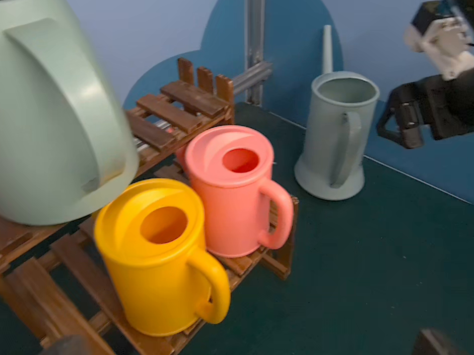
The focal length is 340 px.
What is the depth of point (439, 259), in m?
0.565
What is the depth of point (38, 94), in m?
0.226
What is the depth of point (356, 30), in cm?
67.7
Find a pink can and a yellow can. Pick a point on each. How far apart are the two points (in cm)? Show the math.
Pink can: at (228, 157), depth ≈ 35.6 cm
Yellow can: at (172, 285), depth ≈ 28.6 cm
Offset in the image plane ≈ 10.6 cm
Depth offset = 35.6 - 28.6 = 7.0 cm
Total distance = sqrt(offset in the image plane^2 + depth offset^2) = sqrt(10.6^2 + 7.0^2) = 12.7 cm
